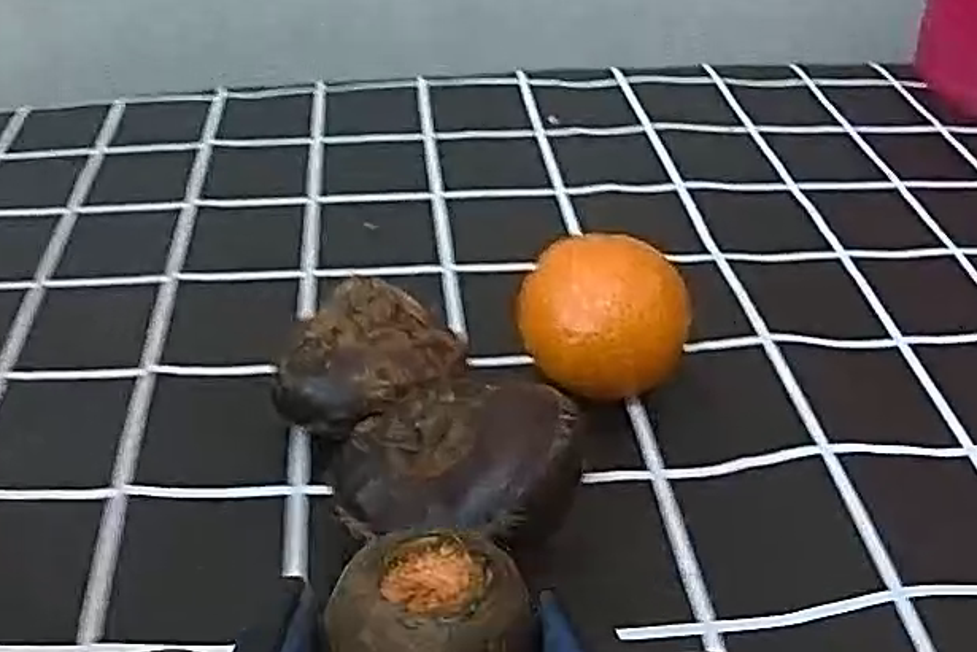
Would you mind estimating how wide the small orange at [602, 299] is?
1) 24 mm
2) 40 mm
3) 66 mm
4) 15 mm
2
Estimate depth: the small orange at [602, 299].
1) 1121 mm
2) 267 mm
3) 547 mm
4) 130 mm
2
